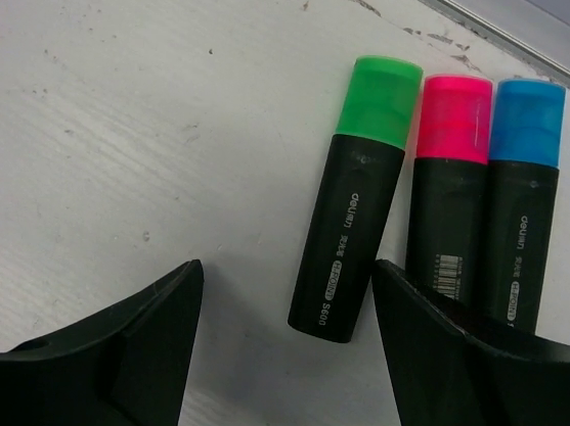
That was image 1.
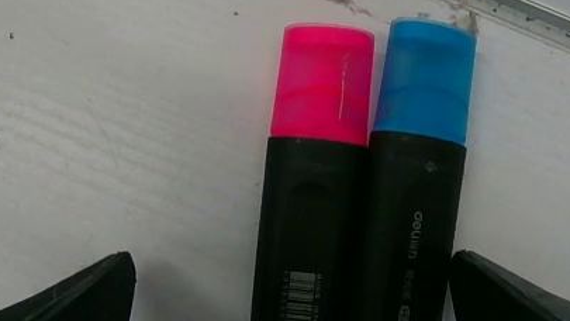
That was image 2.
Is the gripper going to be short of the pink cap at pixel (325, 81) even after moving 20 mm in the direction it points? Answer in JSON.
{"estimate": true}
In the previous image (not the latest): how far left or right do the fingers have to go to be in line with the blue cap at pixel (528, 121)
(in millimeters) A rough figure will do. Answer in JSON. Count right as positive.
{"right_mm": 91}
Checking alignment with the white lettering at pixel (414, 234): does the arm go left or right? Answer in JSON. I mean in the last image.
{"estimate": "right"}
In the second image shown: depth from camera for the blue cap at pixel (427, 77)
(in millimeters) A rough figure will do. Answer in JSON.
{"estimate_mm": 149}
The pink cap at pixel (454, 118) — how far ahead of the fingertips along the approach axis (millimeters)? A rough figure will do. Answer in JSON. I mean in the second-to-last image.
{"estimate_mm": 36}
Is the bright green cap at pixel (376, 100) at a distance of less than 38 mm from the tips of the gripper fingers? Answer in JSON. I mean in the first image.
{"estimate": false}
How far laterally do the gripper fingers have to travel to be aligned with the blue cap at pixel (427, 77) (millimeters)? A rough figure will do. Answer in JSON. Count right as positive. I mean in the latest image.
{"right_mm": 37}
